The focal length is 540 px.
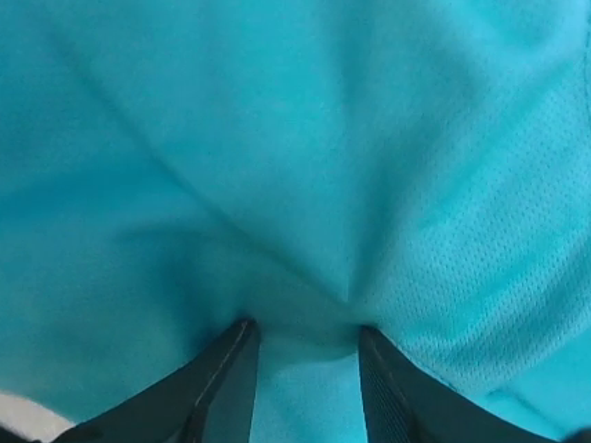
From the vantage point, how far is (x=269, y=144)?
122 millimetres

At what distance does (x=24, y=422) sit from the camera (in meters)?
0.15

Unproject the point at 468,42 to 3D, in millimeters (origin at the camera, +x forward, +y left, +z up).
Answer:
(112, -35, 36)

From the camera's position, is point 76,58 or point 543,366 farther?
point 543,366

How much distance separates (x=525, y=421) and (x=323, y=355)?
0.223 feet

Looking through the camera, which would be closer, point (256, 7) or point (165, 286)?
point (256, 7)

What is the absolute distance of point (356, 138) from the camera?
12.5 cm

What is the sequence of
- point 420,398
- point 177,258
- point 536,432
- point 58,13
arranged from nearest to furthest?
point 420,398, point 58,13, point 177,258, point 536,432

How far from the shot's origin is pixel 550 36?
0.375 ft

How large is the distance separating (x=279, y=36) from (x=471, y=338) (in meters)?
0.09

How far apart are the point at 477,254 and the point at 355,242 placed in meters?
0.03

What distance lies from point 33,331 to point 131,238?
1.44 inches

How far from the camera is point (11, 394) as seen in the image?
143mm

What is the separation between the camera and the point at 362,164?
12.6 cm

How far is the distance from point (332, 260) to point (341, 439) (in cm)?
6.1

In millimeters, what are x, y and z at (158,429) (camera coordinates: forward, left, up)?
(74, 19, -29)

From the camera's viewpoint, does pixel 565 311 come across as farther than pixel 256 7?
Yes

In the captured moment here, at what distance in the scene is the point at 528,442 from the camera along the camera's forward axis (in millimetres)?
67

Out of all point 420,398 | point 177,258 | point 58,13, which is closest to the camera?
point 420,398

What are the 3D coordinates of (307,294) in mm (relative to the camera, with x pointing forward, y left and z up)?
(142, -3, -19)

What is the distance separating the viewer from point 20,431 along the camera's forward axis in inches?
5.83

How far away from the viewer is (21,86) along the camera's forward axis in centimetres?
11.5

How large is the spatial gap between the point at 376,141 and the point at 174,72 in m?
0.05
